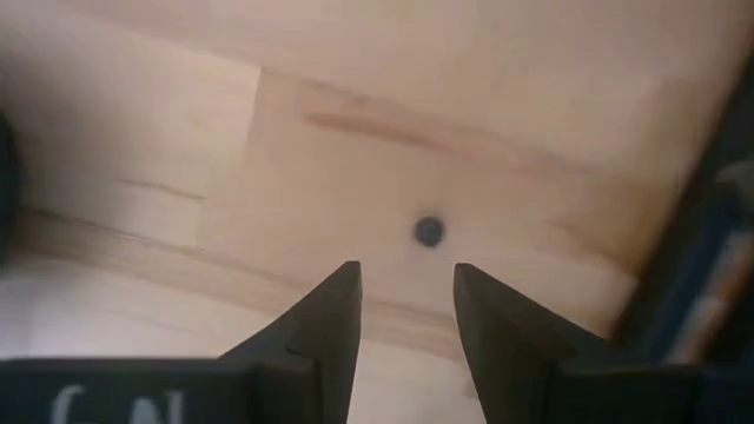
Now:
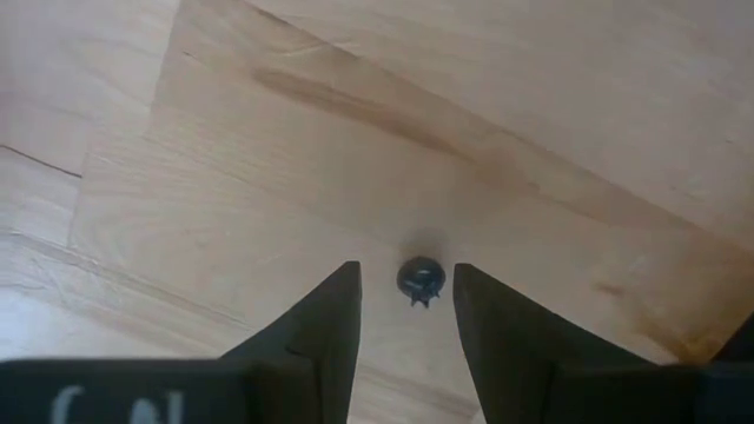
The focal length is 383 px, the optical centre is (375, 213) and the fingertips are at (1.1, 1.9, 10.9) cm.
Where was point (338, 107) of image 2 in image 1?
[364, 131]
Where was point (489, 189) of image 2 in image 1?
[468, 167]
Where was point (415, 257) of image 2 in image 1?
[422, 218]
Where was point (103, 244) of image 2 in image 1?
[218, 241]
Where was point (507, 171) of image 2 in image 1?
[479, 155]
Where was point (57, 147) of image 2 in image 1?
[188, 181]
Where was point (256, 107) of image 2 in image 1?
[311, 138]
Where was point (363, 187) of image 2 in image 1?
[384, 179]
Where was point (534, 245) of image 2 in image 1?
[503, 201]
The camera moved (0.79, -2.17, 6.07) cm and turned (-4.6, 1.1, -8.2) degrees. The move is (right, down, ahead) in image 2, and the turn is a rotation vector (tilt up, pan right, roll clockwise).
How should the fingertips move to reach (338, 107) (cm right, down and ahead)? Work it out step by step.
Same point in image 1: (364, 131)
Lens distortion: small
Corrected for the turn = (364, 131) rotated by (4.6, -1.1, 8.2) degrees = (371, 97)
Disparity in x = 371 - 338 = 33 px
Pixels from centre = 371 - 375 = -4 px
Depth = (focal length × move right - pixels from centre × move ahead) / disparity = (383 × 0.79 - (-4) × 6.07) / 33 = (302.57 - (-24.28)) / 33 = 326.85 / 33 = 9.9 cm
Right of the camera = (x - centre x) × depth / focal length = (338 - 375) × 9.9 / 383 = -1.0 cm
Down from the camera = (y - centre y) × depth / focal length = (107 - 213) × 9.9 / 383 = -2.7 cm
Offset = (right, down, depth) - fingertips = (-1.0, -2.7, 9.9) - (1.1, 1.9, 10.9) = (-2.1, -4.6, -1.0) cm
Between the fingers? no
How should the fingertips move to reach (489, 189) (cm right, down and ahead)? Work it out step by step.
Same point in image 1: (468, 167)
Lens distortion: small
Corrected for the turn = (468, 167) rotated by (4.6, -1.1, 8.2) degrees = (469, 149)
Disparity in y = 149 - 189 = -40 px
Pixels from centre = 149 - 213 = -64 px
Depth = (focal length × move down - pixels from centre × move ahead) / disparity = (383 × (-2.17) - (-64) × 6.07) / (-40) = (-831.11 - (-388.48)) / (-40) = -442.63 / (-40) = 11.1 cm
Right of the camera = (x - centre x) × depth / focal length = (489 - 375) × 11.1 / 383 = 3.3 cm
Down from the camera = (y - centre y) × depth / focal length = (189 - 213) × 11.1 / 383 = -0.7 cm
Offset = (right, down, depth) - fingertips = (3.3, -0.7, 11.1) - (1.1, 1.9, 10.9) = (2.2, -2.6, 0.2) cm
Between the fingers? no
